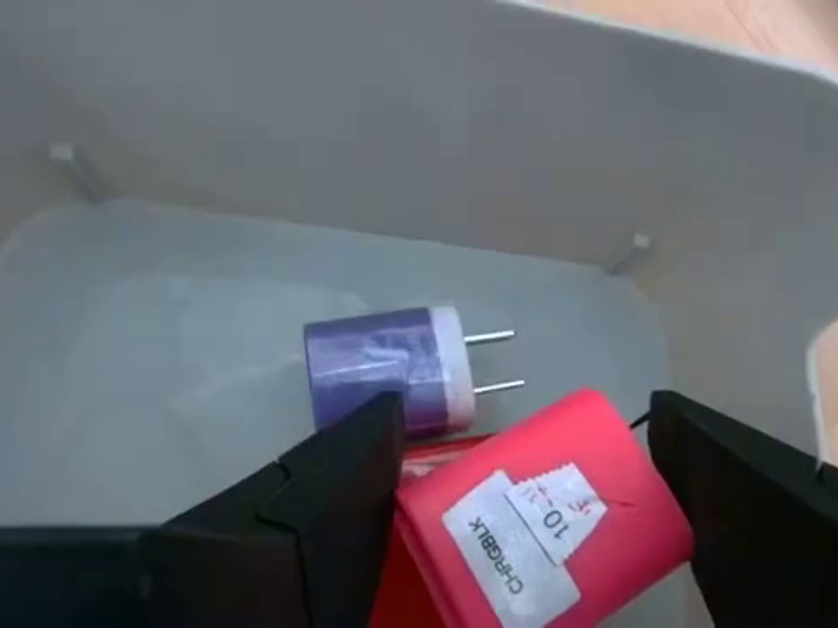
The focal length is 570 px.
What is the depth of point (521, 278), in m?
0.16
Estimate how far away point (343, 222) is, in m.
0.15
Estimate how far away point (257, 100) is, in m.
0.12
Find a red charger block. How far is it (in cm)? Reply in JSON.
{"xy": [543, 525], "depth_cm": 8.1}
